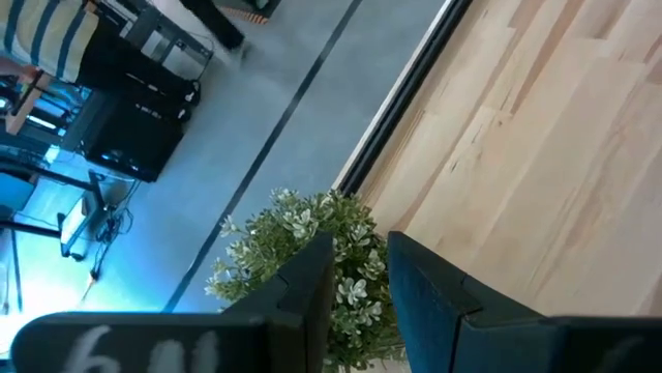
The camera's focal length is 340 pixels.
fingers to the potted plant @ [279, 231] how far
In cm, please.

The distance from the fingertips to the potted plant @ [279, 231] is 15.3cm.

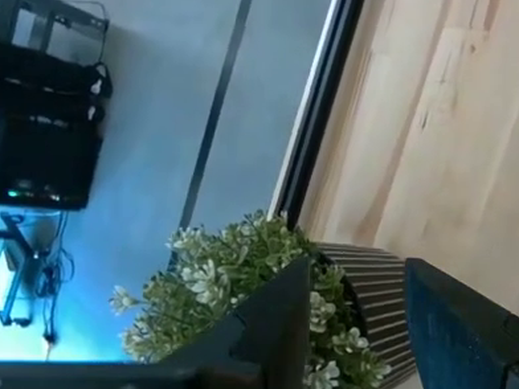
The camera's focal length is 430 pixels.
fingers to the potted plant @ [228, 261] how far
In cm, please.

The distance from the fingertips to the potted plant @ [228, 261] is 14.4cm.

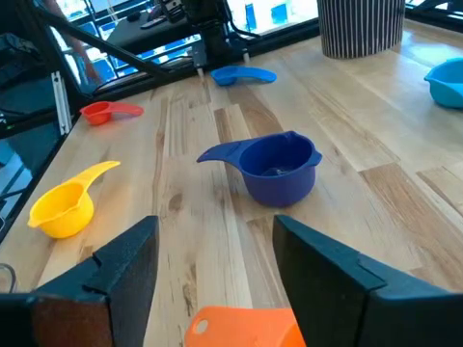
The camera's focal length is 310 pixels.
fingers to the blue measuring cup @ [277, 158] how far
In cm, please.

The distance from the fingertips to the blue measuring cup @ [277, 158] is 25.3cm.

